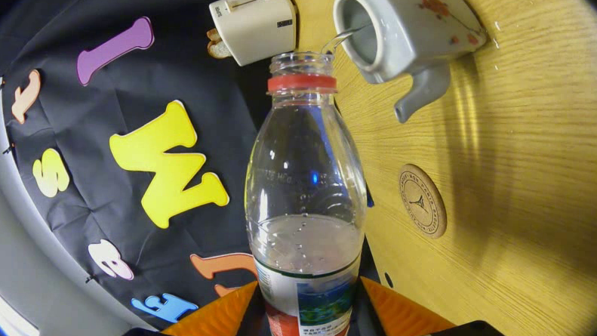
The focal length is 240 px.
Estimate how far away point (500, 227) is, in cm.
13.9
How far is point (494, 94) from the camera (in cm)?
10.3
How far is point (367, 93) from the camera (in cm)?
29.4
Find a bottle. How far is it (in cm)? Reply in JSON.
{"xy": [304, 173], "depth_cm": 9.0}
